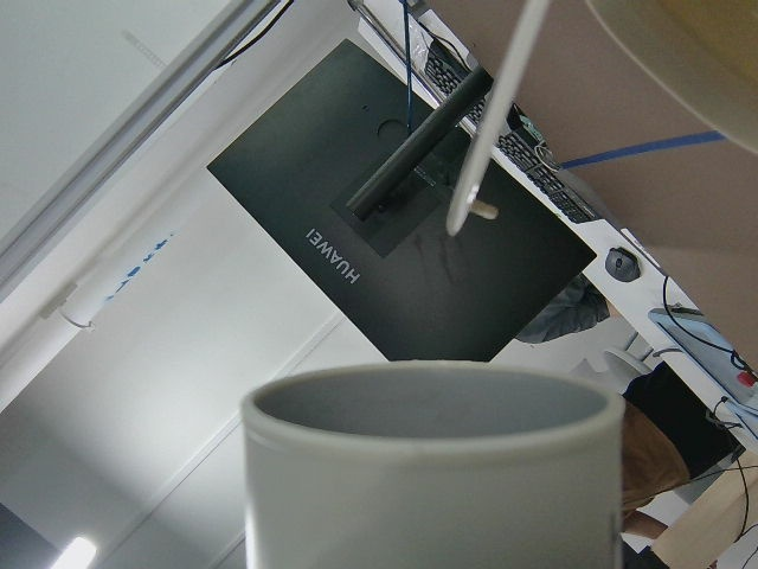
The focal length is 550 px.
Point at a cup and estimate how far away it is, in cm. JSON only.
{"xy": [400, 465], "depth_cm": 8.7}
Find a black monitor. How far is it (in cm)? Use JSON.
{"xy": [430, 295], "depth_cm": 78.1}
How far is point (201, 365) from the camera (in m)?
2.584
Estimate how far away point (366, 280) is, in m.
0.800
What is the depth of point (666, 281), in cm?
100.6
